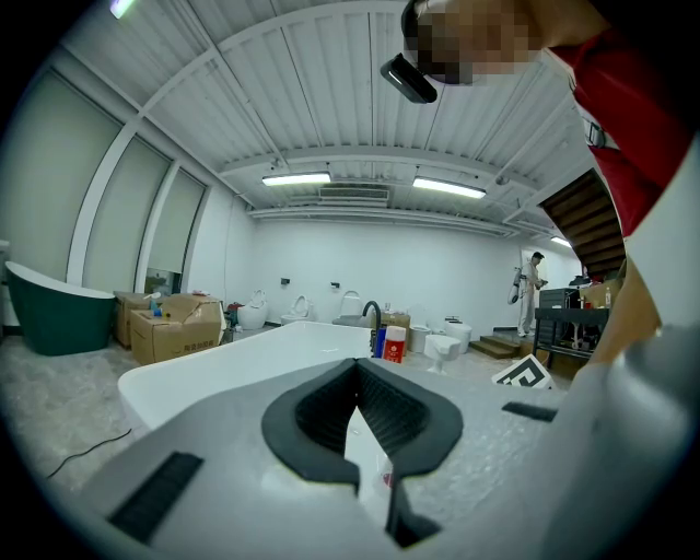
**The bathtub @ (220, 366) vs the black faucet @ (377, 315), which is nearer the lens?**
The bathtub.

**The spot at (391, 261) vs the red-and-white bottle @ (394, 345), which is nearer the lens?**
The red-and-white bottle @ (394, 345).

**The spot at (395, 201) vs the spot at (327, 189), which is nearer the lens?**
The spot at (327, 189).

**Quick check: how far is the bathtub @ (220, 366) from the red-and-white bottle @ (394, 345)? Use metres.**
0.69m.

